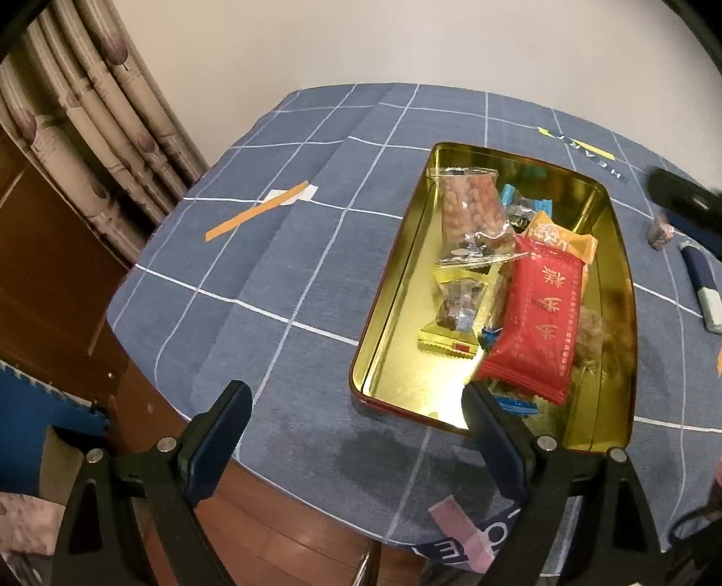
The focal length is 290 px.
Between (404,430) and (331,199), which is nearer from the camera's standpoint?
(404,430)

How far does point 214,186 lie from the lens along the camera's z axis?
36.0 cm

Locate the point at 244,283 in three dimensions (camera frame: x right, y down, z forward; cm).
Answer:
(-10.9, -1.0, 25.6)

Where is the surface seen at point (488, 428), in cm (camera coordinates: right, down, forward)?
(4.2, 4.4, 8.0)

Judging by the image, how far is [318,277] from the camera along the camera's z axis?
0.241 m

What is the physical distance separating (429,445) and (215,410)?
136 mm

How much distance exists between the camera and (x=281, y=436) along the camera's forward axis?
0.181 meters

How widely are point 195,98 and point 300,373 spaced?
2.781 ft

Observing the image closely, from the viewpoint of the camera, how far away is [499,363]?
147 mm

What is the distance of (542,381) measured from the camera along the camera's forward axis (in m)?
0.139

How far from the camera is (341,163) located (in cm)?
31.4

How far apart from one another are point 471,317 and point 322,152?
289mm

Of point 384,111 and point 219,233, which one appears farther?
point 384,111

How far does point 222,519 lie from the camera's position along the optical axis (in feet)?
1.895

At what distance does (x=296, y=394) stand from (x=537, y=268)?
0.188m

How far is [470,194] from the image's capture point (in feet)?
0.610

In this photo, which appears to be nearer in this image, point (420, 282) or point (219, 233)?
point (420, 282)
